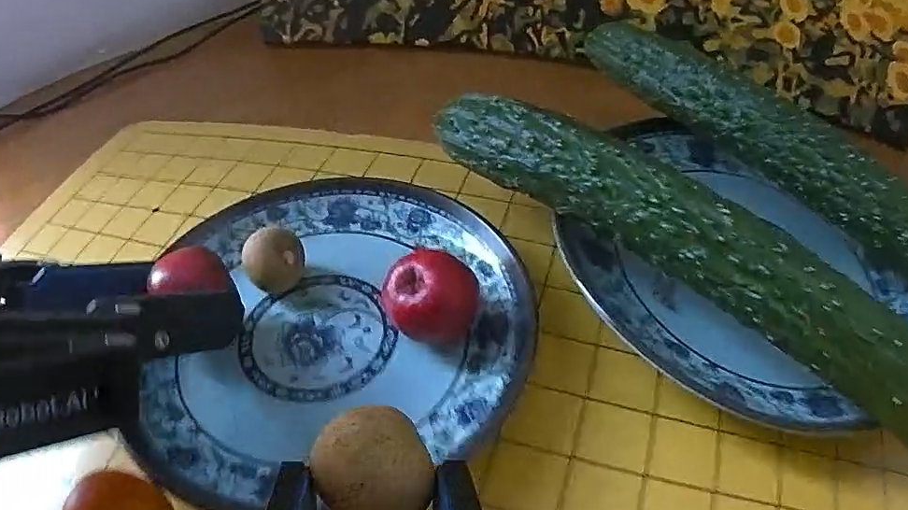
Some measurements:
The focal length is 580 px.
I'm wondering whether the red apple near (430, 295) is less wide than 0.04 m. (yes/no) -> Yes.
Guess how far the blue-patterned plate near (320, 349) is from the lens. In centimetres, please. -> Close to 19.6 cm.
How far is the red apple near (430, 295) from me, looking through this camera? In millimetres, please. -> It's about 172 mm away.
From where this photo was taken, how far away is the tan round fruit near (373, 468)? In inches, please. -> It's about 4.3 in away.
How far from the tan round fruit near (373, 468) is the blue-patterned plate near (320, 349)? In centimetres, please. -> approx 9.1 cm
